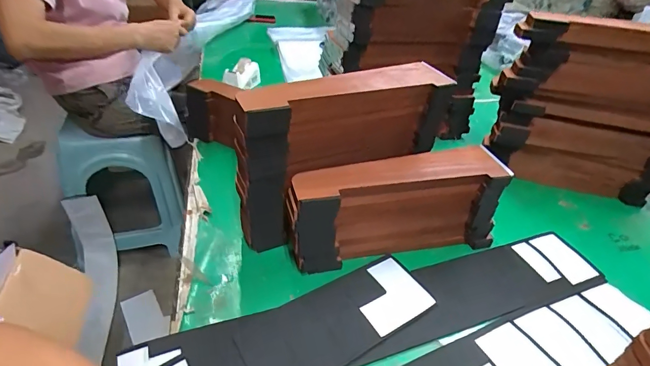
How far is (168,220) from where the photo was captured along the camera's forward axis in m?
1.25

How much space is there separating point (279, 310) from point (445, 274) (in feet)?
0.78

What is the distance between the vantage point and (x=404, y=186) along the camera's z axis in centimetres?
46.8

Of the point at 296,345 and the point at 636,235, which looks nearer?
the point at 296,345

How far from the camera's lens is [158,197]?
1.22 metres

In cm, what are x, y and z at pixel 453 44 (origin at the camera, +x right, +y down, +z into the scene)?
(24.6, -26.5, 71.9)

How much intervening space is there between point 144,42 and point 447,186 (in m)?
0.95

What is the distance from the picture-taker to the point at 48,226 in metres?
1.69

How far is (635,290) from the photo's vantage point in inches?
21.00

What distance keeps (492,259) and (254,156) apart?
38.1 cm

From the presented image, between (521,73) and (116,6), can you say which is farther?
(116,6)

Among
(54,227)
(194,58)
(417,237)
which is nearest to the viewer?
(417,237)

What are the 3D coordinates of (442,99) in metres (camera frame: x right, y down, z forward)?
(0.164, -0.117, 0.525)

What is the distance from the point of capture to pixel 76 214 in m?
1.15

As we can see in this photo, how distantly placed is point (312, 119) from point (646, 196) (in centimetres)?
66.8

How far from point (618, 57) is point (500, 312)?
44.5cm

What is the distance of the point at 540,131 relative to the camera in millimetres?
670

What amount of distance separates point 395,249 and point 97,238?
1.05 m

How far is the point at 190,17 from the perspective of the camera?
1.13 metres

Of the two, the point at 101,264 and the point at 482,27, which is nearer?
the point at 482,27

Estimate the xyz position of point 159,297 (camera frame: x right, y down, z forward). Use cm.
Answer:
(-53.1, 36.8, 120.8)

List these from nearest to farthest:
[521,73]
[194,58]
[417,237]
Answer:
[417,237]
[521,73]
[194,58]

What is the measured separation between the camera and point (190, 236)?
527 millimetres
